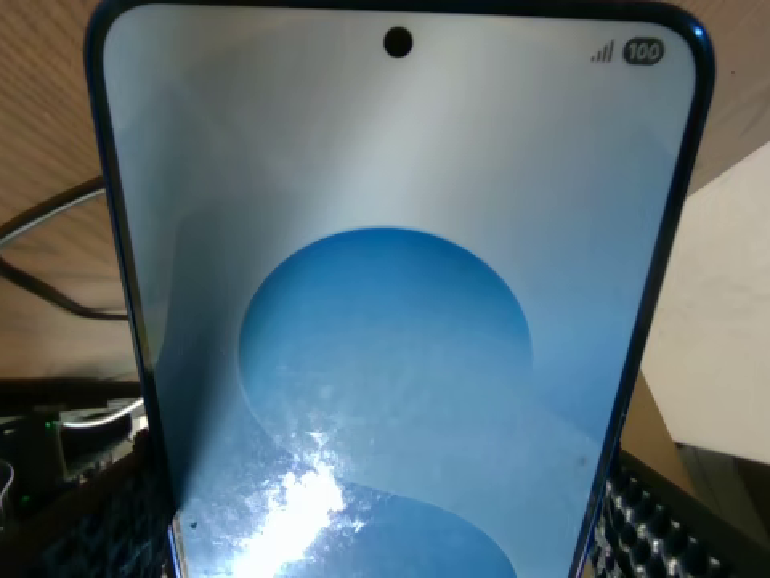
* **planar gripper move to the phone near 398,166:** 0.3 cm right, 5.7 cm up.
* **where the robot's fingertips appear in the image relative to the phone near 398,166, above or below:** Below.
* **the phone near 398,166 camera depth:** 6.7 cm.
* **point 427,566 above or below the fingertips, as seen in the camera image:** Below.
